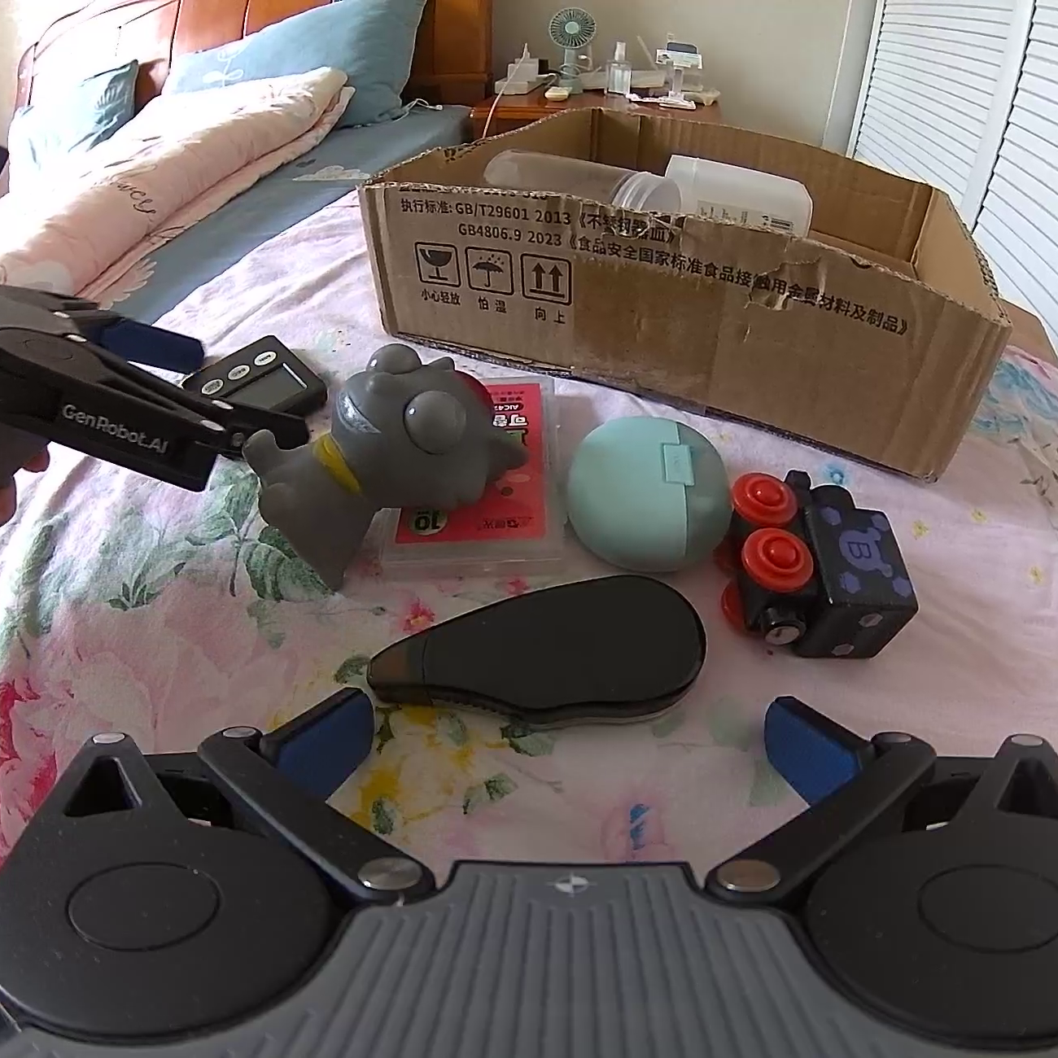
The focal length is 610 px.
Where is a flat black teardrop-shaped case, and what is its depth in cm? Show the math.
Position in the image: (552, 646)
Opposite edges: (368, 664), (705, 643)
Apparent size = sqrt((705 - 368)^2 + (664 - 643)^2) = 338 px
Physical size: about 8.8 cm
Depth = focal length * physical size / apparent size = 610 * 8.8 / 338 = 15.9 cm
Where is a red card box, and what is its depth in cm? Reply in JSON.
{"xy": [518, 504], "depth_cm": 18.4}
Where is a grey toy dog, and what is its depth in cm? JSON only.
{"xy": [397, 443], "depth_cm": 15.4}
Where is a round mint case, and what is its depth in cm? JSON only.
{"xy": [644, 492], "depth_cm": 17.3}
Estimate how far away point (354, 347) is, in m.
0.256
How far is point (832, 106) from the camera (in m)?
1.035
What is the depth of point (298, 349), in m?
0.258
